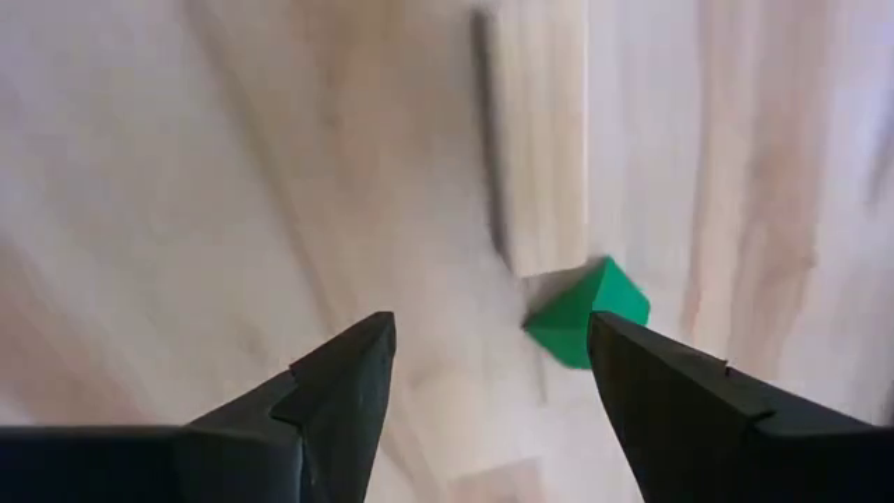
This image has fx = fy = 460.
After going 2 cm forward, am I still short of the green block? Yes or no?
yes
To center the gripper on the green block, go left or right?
right
